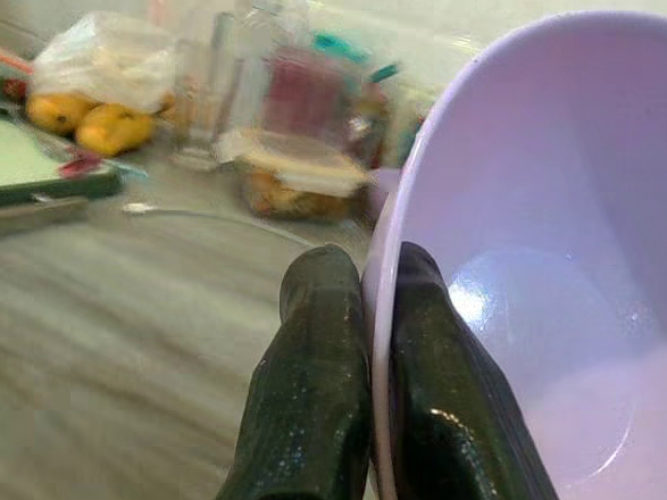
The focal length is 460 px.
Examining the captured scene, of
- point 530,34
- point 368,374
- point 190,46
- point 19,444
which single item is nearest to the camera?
point 368,374

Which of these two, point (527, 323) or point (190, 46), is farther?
point (190, 46)

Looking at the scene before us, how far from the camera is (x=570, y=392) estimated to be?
0.131 meters

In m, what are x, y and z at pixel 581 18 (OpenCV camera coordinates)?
(0.048, -0.045, 0.089)

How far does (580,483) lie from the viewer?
0.128 meters

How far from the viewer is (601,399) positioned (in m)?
0.134

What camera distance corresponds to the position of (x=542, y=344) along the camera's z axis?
129 mm

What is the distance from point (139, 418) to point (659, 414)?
0.673 ft

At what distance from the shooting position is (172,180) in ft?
1.714

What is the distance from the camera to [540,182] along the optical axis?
4.96 inches

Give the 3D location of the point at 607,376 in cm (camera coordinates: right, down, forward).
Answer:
(8.0, 3.7, 13.6)

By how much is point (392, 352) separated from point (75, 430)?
19.4 centimetres

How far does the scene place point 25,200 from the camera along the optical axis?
1.178 feet

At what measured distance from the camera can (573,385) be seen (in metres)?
0.131

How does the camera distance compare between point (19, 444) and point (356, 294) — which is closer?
point (356, 294)

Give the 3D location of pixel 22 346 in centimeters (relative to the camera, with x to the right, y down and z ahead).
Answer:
(-16.4, 5.0, 23.9)

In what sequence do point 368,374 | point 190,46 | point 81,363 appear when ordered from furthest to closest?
point 190,46 → point 81,363 → point 368,374

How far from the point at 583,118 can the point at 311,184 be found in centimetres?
35.3

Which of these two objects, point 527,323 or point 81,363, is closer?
point 527,323

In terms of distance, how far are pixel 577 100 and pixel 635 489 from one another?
108 mm

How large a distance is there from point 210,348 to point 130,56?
389mm

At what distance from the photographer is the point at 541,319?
0.130m

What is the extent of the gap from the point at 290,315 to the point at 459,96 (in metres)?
0.047
